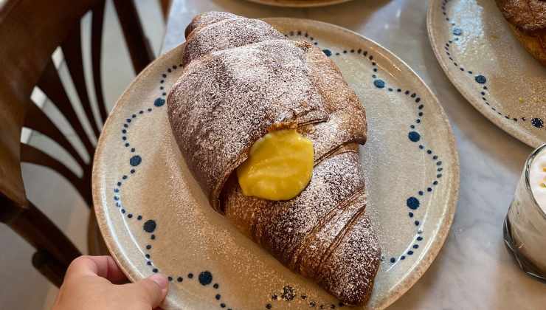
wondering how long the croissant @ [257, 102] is approx. 170 millimeters
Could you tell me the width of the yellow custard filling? approx. 43 millimeters
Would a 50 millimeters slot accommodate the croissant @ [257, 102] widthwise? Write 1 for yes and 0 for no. 0
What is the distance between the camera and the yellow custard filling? approx. 345 millimeters
